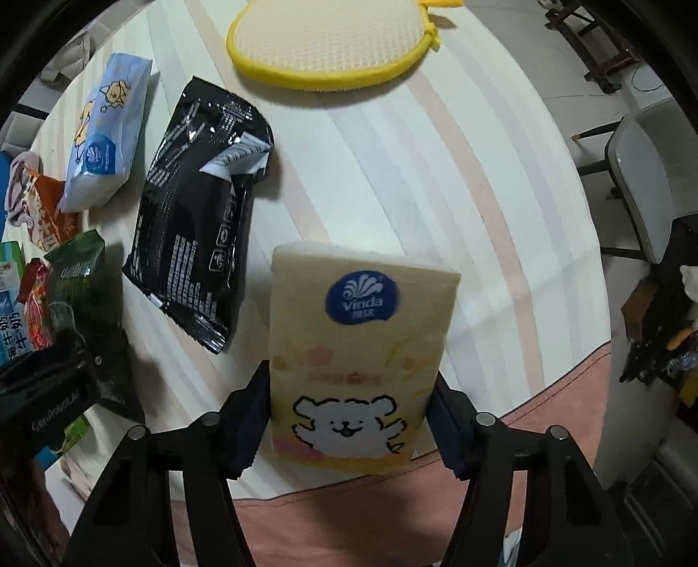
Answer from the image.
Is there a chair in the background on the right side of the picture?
Yes, there is a chair on the right side, beyond the table.

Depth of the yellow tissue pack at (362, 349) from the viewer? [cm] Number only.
8.4

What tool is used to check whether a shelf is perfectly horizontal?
A spirit level

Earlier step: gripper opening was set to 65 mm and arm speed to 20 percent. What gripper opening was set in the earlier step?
The gripper opening was set to 65 mm.

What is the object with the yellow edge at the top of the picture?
A textured cleaning pad or mitt

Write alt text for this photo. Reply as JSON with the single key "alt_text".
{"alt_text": "Black gripper fingers on either side of a pack on a striped tabletop, with other packets to the left."}

